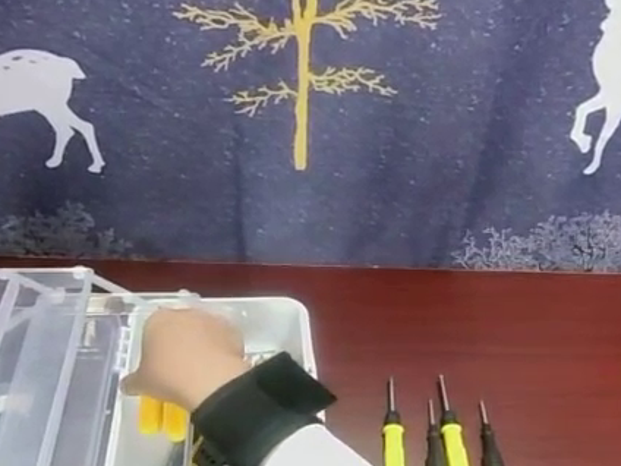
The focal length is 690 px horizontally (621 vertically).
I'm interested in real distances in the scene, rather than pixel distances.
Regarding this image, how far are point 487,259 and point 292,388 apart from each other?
1.463 feet

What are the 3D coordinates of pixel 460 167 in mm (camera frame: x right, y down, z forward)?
(153, -73, 692)

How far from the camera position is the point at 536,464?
0.576m

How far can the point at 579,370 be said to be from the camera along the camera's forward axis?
0.678 metres

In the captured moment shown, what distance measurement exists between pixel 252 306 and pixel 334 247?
0.543ft

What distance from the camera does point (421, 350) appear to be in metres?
0.684

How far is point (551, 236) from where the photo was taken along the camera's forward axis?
77.2 cm

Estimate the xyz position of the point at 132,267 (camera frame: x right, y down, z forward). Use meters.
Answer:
(-0.191, 0.042, 0.748)

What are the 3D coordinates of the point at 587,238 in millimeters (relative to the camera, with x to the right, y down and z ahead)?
(321, 7, 780)

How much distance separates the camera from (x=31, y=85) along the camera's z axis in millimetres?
628

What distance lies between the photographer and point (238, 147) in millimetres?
680

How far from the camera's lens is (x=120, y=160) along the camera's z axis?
0.681 m

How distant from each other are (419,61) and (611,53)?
7.25 inches

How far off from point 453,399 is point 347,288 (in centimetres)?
19.1

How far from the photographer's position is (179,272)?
0.748 m

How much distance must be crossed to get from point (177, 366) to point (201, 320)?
0.198 feet

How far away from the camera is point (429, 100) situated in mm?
644
